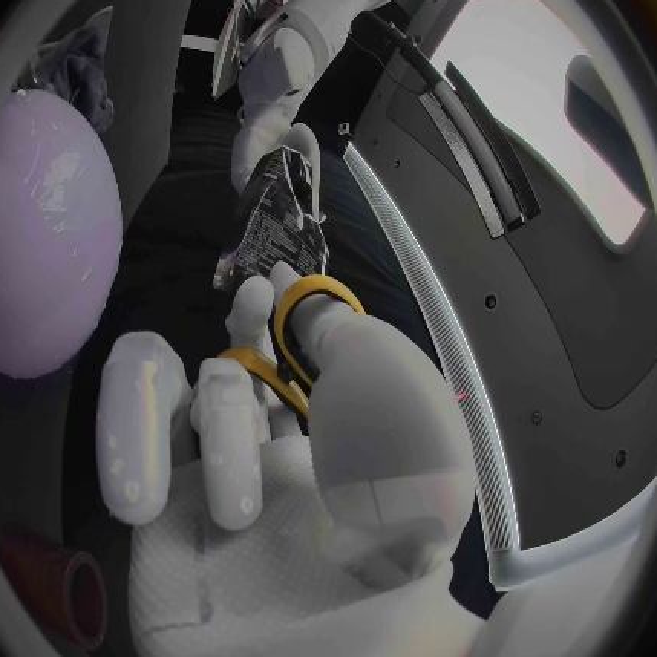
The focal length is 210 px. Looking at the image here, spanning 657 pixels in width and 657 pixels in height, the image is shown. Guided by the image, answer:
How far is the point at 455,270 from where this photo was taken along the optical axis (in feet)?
4.24

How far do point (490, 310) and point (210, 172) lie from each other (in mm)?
1886

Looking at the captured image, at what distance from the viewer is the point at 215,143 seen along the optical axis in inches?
49.50

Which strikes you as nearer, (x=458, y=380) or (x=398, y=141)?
(x=458, y=380)

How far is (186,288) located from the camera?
649 millimetres

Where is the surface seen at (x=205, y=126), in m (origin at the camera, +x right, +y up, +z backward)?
(-1.081, 1.529, -1.354)

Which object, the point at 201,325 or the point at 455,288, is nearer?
the point at 201,325

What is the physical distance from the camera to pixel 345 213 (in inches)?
65.13

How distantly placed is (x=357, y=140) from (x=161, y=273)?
2730mm

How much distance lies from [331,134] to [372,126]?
1.948ft

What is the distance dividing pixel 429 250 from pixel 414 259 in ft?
0.47

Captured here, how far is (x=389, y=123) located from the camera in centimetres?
184.7

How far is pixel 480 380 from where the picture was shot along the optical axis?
1.09 metres

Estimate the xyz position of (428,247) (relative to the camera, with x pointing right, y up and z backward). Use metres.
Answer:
(0.785, 0.508, -1.490)

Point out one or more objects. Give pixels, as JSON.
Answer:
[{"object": "brown tube", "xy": [75, 591]}]

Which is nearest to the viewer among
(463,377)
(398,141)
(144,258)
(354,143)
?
(144,258)

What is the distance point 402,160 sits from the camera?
172.5 centimetres

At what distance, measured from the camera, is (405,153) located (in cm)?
168.9
